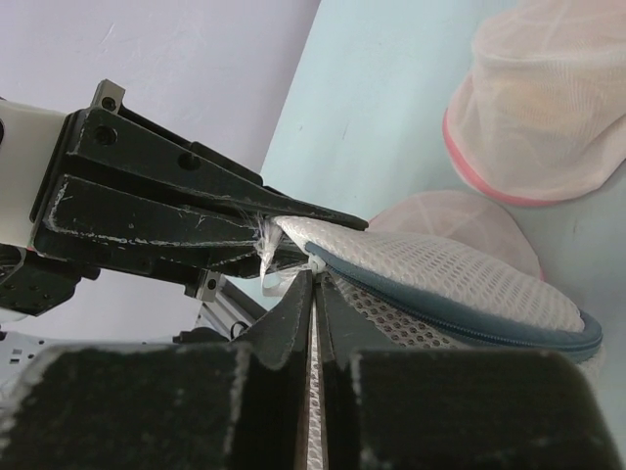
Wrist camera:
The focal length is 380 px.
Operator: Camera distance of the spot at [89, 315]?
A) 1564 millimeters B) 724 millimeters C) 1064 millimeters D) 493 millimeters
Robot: B) 724 millimeters
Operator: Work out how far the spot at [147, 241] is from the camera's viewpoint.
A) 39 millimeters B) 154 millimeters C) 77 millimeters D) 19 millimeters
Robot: B) 154 millimeters
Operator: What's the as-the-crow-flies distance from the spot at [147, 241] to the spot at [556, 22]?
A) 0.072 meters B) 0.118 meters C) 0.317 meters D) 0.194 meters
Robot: C) 0.317 meters
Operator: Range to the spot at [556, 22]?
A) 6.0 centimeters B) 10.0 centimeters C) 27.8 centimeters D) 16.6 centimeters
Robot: C) 27.8 centimeters
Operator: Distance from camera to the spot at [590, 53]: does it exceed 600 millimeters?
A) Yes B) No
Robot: B) No
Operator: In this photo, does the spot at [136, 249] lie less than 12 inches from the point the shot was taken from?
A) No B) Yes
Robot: B) Yes
